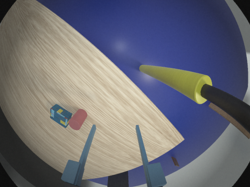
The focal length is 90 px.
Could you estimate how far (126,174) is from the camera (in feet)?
5.452

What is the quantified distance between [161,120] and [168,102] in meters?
1.087

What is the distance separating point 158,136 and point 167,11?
1434mm

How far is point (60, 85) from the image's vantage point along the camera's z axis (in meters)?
0.194

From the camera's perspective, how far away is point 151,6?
72.8cm

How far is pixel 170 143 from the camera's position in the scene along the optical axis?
27.7cm

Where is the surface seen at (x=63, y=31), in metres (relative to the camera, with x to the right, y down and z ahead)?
(-0.156, -0.156, 0.147)

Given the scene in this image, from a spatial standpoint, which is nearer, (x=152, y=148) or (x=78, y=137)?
(x=78, y=137)

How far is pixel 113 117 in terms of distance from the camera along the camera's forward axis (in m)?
0.226

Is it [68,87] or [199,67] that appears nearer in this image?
[68,87]

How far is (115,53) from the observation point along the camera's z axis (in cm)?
95.7

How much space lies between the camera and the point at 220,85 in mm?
1111

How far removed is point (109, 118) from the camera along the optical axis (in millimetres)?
227

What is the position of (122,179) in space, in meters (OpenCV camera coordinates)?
(-0.048, 2.157, 1.469)

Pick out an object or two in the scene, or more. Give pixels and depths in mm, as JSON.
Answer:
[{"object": "cylinder", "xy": [78, 119], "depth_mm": 177}, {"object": "box", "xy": [60, 115], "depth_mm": 187}]

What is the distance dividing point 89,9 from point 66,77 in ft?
4.086

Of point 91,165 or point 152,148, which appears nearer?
point 152,148

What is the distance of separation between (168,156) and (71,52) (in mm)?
2686
